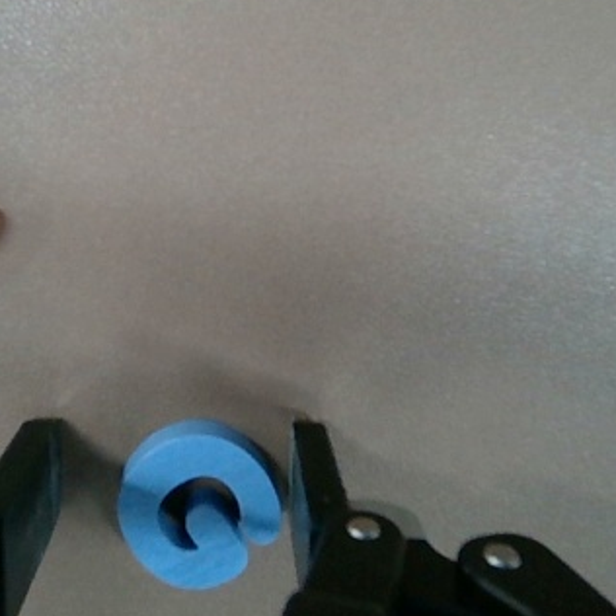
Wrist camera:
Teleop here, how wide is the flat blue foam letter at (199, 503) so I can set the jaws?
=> 1.3 in wide.
